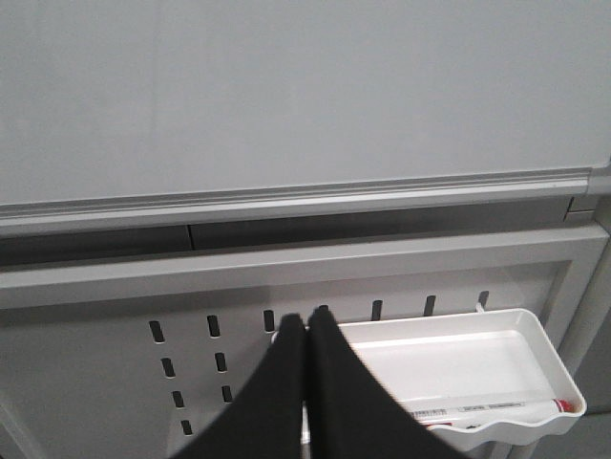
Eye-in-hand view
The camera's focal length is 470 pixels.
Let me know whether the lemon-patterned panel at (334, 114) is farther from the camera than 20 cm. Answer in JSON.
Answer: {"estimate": null}
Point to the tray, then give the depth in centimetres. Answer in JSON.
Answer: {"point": [458, 367], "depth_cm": 33.4}
